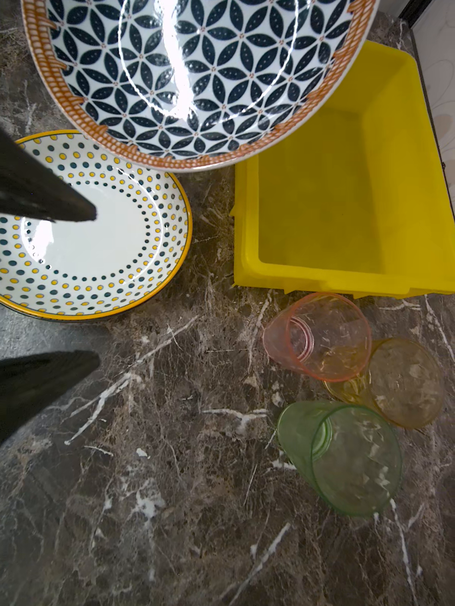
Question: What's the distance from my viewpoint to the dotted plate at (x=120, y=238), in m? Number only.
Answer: 0.286

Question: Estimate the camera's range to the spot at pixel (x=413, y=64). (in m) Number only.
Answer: 0.345

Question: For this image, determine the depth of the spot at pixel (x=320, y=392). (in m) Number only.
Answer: 0.325

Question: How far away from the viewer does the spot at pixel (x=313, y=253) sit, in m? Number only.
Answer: 0.354

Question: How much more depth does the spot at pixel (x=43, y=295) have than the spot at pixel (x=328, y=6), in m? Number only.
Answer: 0.112

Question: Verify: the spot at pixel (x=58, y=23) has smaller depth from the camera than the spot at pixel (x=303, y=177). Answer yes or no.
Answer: yes

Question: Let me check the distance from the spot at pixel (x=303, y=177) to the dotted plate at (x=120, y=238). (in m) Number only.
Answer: 0.266

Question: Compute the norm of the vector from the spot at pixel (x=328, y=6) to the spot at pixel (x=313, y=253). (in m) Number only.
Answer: 0.245

